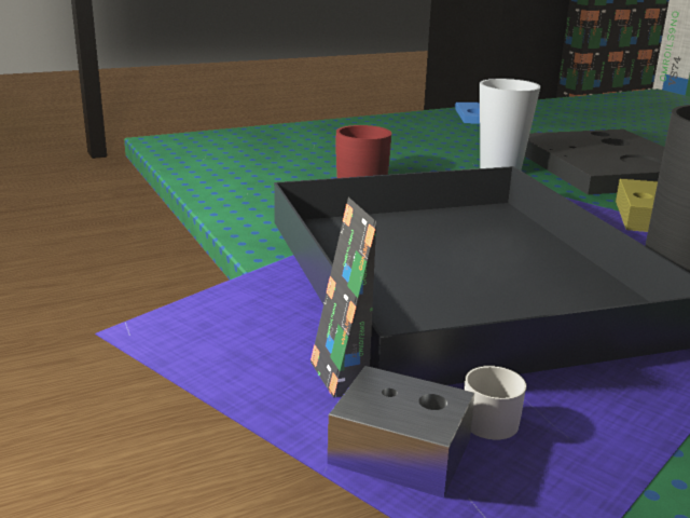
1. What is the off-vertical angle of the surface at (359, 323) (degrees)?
0 degrees
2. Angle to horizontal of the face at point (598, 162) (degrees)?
0 degrees
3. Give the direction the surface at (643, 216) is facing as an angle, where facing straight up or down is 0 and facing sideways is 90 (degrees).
90 degrees
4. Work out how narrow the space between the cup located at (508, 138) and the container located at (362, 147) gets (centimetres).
12.6 cm
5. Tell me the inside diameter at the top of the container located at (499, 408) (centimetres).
3.6 cm
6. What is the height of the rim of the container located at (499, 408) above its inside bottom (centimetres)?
2.8 cm
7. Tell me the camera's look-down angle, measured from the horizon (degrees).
24 degrees
